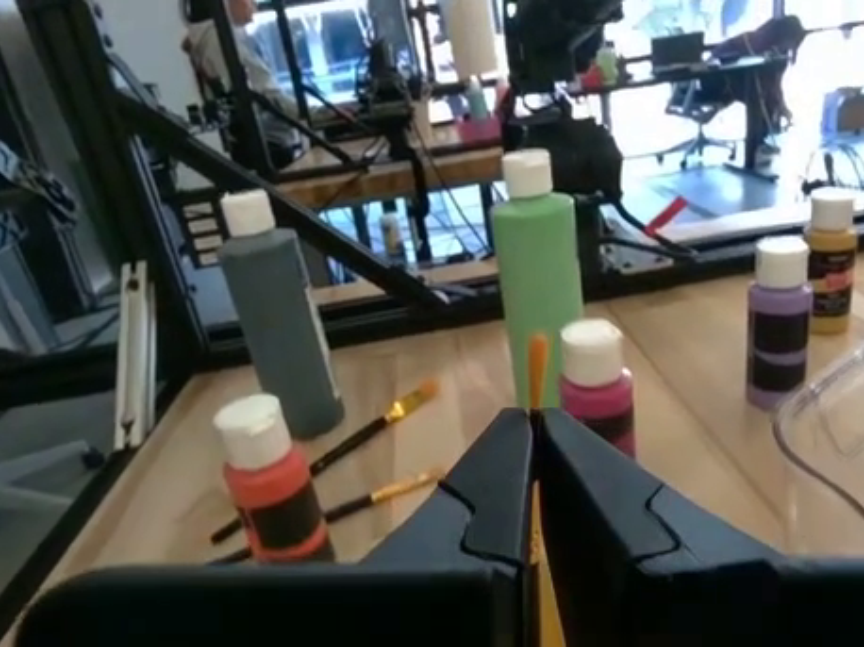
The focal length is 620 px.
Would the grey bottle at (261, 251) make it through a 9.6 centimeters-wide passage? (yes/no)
yes
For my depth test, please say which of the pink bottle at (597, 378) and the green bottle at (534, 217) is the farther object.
the green bottle
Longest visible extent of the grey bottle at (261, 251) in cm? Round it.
about 16 centimeters
